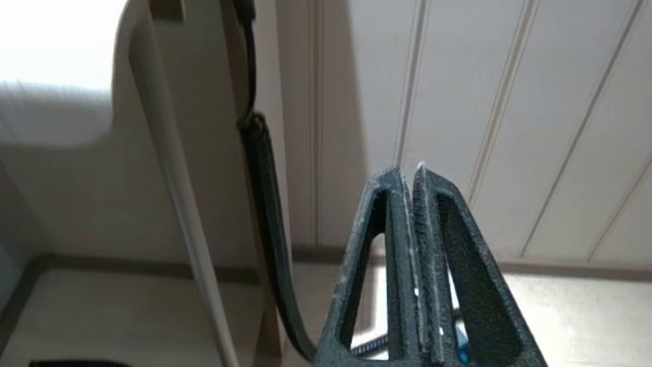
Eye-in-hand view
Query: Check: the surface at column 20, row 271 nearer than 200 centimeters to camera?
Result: Yes
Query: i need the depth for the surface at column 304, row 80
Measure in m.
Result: 0.84
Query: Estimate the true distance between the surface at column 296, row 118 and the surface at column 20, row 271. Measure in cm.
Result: 82
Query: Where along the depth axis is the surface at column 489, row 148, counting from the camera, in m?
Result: 0.91
